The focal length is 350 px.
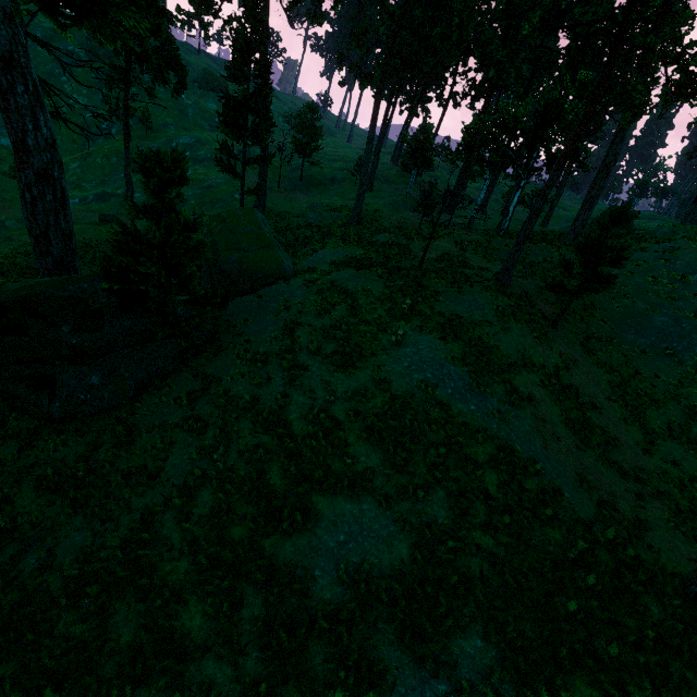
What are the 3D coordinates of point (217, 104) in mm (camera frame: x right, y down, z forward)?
(-24665, -45952, 65500)

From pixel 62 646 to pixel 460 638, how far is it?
8.73m

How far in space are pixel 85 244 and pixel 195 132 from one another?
3892 cm

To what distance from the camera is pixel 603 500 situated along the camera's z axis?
11.2 metres

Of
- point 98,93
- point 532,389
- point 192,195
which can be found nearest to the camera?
point 532,389

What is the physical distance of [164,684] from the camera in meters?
7.15

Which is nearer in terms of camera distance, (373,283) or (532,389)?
(532,389)

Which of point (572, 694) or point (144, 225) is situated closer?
point (572, 694)

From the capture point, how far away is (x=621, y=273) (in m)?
22.0

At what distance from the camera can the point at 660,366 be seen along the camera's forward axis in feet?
58.2

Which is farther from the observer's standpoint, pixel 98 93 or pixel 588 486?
pixel 98 93

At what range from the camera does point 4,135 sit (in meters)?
46.4

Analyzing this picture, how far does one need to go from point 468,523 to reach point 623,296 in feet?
61.3

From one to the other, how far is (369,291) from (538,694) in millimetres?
15021

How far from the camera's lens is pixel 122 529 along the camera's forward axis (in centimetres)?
939

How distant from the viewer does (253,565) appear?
28.6 feet

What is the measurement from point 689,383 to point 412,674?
18660 millimetres

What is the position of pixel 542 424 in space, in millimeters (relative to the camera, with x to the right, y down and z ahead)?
(6864, 2672, 12305)

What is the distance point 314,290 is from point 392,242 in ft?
32.1

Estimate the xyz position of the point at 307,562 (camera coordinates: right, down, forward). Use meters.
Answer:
(-1.03, 5.40, 8.79)

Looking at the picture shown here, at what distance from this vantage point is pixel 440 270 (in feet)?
64.7

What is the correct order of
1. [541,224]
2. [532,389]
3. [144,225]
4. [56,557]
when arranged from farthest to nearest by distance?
[541,224] > [144,225] > [532,389] > [56,557]

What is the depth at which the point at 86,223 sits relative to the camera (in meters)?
32.8
